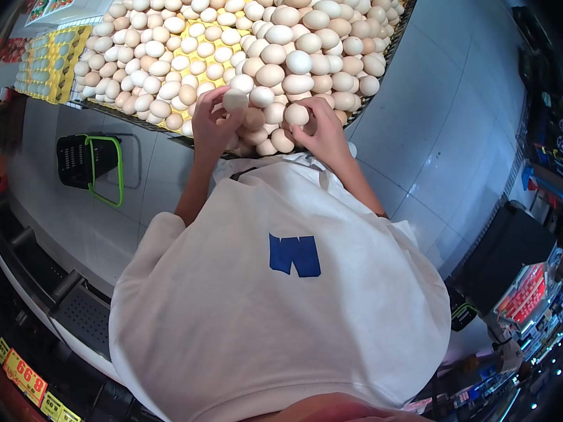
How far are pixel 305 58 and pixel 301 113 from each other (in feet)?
0.329

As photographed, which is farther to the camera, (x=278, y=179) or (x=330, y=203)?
(x=278, y=179)

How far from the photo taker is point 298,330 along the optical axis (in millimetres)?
154

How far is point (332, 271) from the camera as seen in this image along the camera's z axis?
199 mm

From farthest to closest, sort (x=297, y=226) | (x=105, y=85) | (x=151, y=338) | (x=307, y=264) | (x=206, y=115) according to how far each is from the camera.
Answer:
(x=105, y=85)
(x=206, y=115)
(x=297, y=226)
(x=307, y=264)
(x=151, y=338)

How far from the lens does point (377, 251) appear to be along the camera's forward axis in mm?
211

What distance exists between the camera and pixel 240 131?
421mm

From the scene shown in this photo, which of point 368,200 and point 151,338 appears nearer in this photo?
point 151,338

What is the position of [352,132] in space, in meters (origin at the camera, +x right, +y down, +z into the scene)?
(0.443, -0.488, 1.233)

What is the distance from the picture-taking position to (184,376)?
120 millimetres

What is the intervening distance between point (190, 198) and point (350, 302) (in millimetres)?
308

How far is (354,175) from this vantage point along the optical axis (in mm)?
355

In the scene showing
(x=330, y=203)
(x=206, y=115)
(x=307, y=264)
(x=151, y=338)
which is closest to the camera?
(x=151, y=338)

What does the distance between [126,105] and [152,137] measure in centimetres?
102.3

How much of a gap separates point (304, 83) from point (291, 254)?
293 millimetres

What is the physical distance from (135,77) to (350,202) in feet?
1.792

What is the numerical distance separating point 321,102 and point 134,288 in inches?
13.95

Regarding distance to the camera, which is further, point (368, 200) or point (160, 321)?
point (368, 200)

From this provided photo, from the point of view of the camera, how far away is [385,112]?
3.786 feet

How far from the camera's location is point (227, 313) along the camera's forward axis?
163 mm

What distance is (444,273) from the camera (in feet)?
5.662

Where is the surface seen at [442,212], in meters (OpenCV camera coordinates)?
(1.351, 0.001, 1.440)

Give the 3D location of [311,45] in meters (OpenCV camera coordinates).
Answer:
(0.055, -0.282, 0.286)
